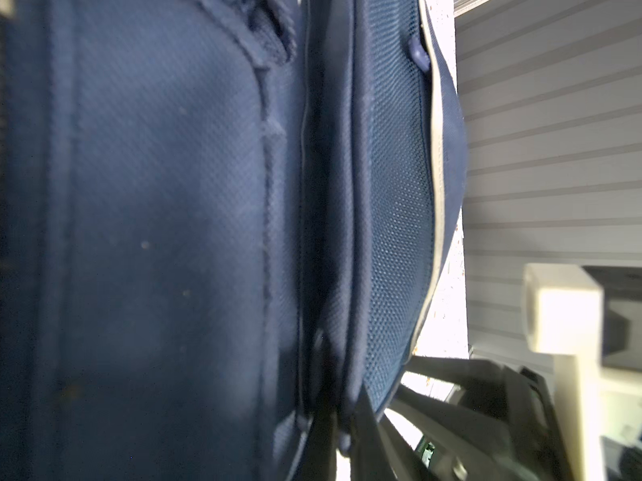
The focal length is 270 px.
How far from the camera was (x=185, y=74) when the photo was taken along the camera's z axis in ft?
0.177

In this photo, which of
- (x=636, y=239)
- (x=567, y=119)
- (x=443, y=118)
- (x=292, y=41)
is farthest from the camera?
(x=567, y=119)

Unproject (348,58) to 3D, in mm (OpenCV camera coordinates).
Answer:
(7, -44, 69)

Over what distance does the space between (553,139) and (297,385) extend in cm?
63.0

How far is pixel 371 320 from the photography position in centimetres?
9.2

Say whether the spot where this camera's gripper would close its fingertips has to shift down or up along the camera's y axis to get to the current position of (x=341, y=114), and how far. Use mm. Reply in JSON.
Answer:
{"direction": "up", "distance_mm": 81}

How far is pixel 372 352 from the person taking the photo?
95 mm

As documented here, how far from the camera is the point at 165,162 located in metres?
0.054

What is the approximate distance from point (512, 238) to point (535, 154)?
160 mm

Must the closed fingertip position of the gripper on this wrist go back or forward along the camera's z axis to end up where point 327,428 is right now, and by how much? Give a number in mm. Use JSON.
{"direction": "back", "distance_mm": 23}

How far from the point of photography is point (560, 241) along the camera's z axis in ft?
1.584

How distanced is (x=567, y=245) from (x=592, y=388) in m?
0.526

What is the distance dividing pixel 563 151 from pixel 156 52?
2.114 ft

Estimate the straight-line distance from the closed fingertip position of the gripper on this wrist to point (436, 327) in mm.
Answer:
403

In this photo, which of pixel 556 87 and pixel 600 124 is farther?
pixel 556 87

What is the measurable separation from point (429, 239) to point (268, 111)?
0.088m

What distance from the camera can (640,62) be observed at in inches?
15.32

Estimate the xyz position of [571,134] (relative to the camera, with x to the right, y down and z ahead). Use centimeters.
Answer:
(45.6, -18.1, 45.5)

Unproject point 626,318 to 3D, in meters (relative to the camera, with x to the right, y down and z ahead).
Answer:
(0.108, 0.026, 0.087)

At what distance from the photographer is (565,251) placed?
47.9 cm

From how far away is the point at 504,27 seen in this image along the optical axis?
1.677ft

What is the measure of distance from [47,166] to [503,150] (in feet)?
2.181

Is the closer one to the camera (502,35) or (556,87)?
(556,87)

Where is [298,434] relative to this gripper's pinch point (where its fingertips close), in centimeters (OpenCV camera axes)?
(-1.4, 0.8, -0.6)

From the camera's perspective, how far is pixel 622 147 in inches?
16.23

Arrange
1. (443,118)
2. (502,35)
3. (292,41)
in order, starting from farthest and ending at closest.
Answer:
(502,35), (443,118), (292,41)

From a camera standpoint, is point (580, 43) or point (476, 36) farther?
point (476, 36)
